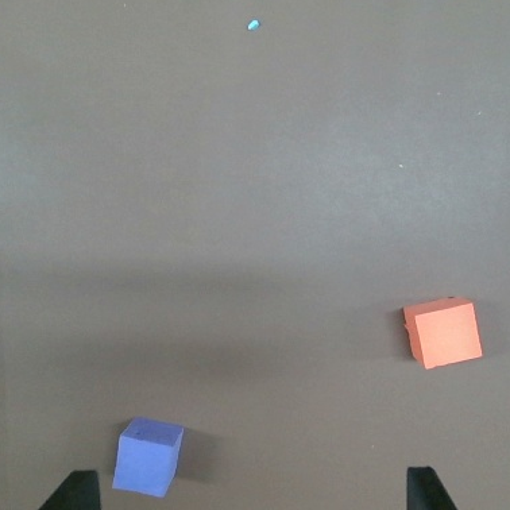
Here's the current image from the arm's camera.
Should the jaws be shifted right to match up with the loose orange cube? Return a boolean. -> true
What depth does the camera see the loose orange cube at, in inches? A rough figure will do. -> 21
